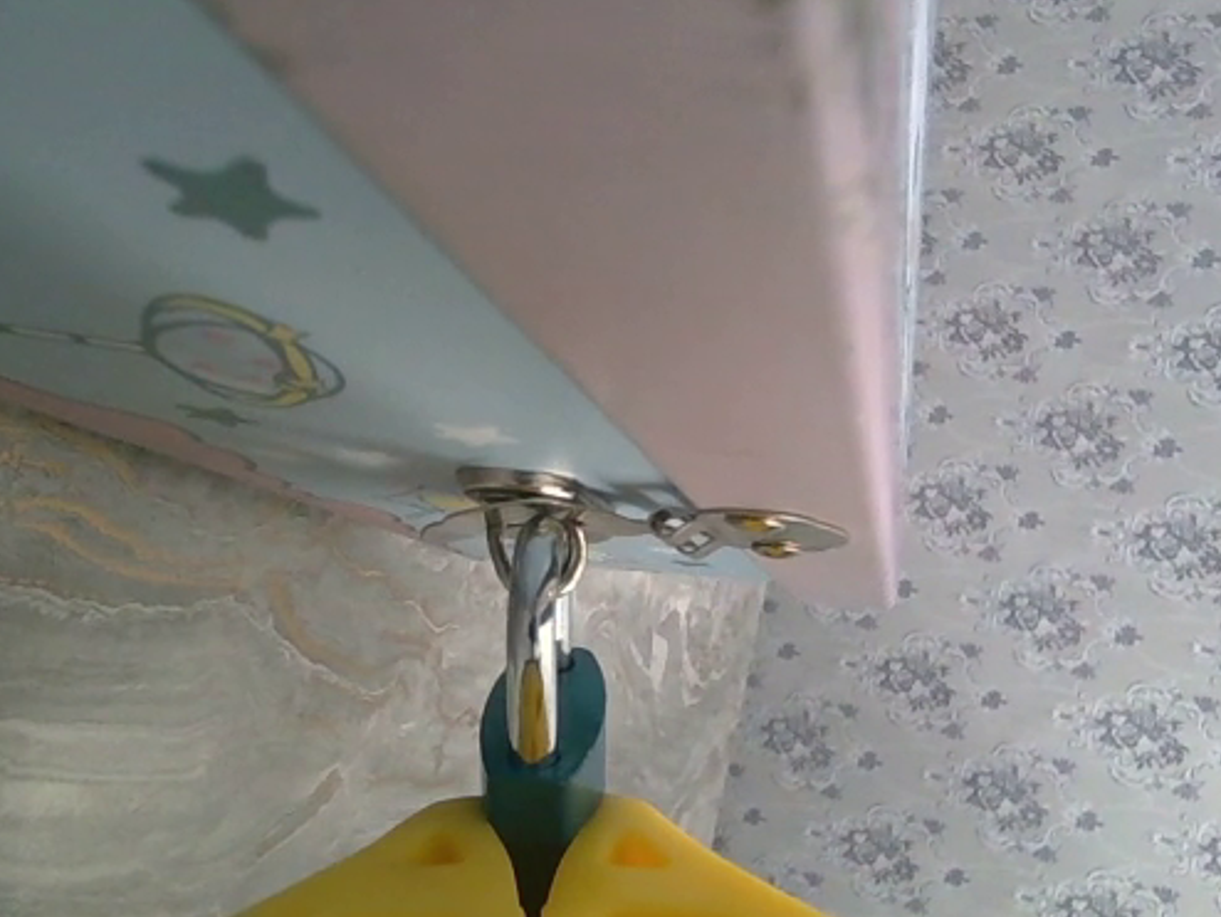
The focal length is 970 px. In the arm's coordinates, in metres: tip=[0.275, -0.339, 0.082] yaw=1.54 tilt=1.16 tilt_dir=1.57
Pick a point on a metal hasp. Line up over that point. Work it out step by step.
Metal hasp: at (542, 505)
Going straight down, the gripper lands at: (32, 703)
Offset right in the image ≈ 0.018 m
Offset up in the image ≈ 0.030 m
Image right, in the arm's axes = (cos(yaw), sin(yaw)) = (cos(1.54), sin(1.54)) = (0.031, 1.000)
Image up, in the arm's axes = (-sin(yaw), cos(yaw)) = (-1.000, 0.031)
Move = offset right · image right + offset up · image up = 0.018 · (0.031, 1.000) + 0.030 · (-1.000, 0.031) = (-0.029, 0.019) m
New position = tip + move = (0.275, -0.339) + (-0.029, 0.019) = (0.246, -0.320) m
Length of the move = √((-0.029)² + 0.019²) = 0.035 m
Lined up to begin with (within 0.02 m)? 0.035 ≥ 0.02, so no
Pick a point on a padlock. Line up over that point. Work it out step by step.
Padlock: at (547, 747)
Going straight down, the gripper lands at: (32, 703)
Offset right in the image ≈ -0.002 m
Offset up in the image ≈ 0.017 m, after correcting for the viewing angle (in raw pixels, the point is below the landing spot)
Image right, in the arm's axes = (cos(yaw), sin(yaw)) = (cos(1.54), sin(1.54)) = (0.031, 1.000)
Image up, in the arm's axes = (-sin(yaw), cos(yaw)) = (-1.000, 0.031)
Move = offset right · image right + offset up · image up = -0.002 · (0.031, 1.000) + 0.017 · (-1.000, 0.031) = (-0.017, -0.001) m
New position = tip + move = (0.275, -0.339) + (-0.017, -0.001) = (0.258, -0.340) m
Length of the move = √((-0.017)² + (-0.001)²) = 0.017 m
Lined up to begin with (within 0.02 m)? 0.017 < 0.02, so yes
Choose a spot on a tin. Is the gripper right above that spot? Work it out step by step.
Tin: at (530, 132)
Going straight down, the gripper lands at: (32, 703)
Offset right in the image ≈ -0.021 m, after correcting for the viewing angle (in raw pixels, the point is right of the landing spot)
Offset up in the image ≈ 0.067 m
Image right, in the arm's axes = (cos(yaw), sin(yaw)) = (cos(1.54), sin(1.54)) = (0.031, 1.000)
Image up, in the arm's axes = (-sin(yaw), cos(yaw)) = (-1.000, 0.031)
Move = offset right · image right + offset up · image up = -0.021 · (0.031, 1.000) + 0.067 · (-1.000, 0.031) = (-0.068, -0.019) m
New position = tip + move = (0.275, -0.339) + (-0.068, -0.019) = (0.207, -0.358) m
Length of the move = √((-0.068)² + (-0.019)²) = 0.071 m
Lined up (within 0.02 m)? 0.071 ≥ 0.02, so no
